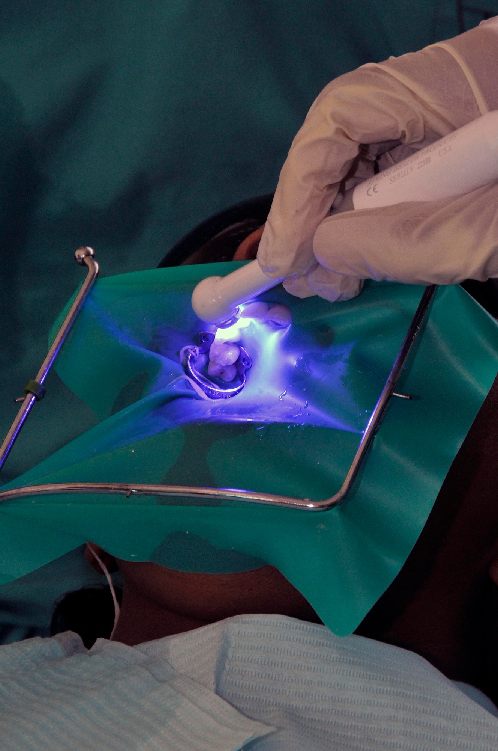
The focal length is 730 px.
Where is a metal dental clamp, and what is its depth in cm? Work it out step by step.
Pixel: (206, 381)
Endpoints: (190, 349), (241, 389)
Size in the image = √((241 - 190)² + (389 - 349)²) = 65 px
Physical size ≈ 1.9 cm
Distance = focal length × physical size / size in the image = 730 × 1.9 / 65 = 21.3 cm
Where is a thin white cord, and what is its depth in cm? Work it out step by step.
Pixel: (111, 588)
Endpoints: (87, 543), (111, 640)
Size in the image = √((111 - 87)² + (640 - 543)²) = 100 px
Physical size ≈ 3.4 cm
Distance = focal length × physical size / size in the image = 730 × 3.4 / 100 = 24.8 cm
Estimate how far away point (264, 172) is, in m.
0.29
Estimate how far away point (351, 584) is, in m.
0.18
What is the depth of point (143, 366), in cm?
22.0
